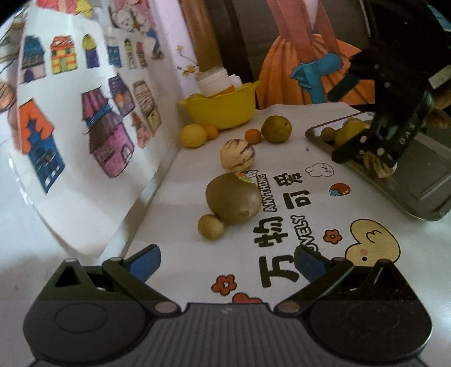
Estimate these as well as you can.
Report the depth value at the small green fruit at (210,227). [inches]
About 8 in.
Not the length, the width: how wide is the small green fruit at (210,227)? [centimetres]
Something like 3 cm.
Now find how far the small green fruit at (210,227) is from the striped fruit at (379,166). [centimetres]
They're about 21 cm apart.
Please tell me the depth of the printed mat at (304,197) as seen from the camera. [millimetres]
The depth is 237 mm.
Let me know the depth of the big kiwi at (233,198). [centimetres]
20 cm or so.
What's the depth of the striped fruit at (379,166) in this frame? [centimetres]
20 cm from the camera.
